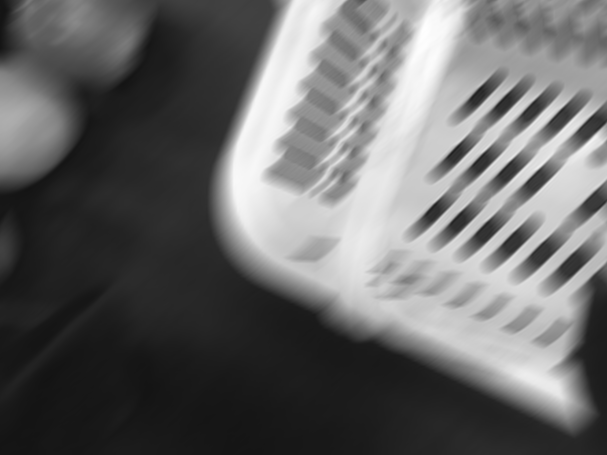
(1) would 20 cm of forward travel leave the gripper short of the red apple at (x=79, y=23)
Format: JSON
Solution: {"result": true}
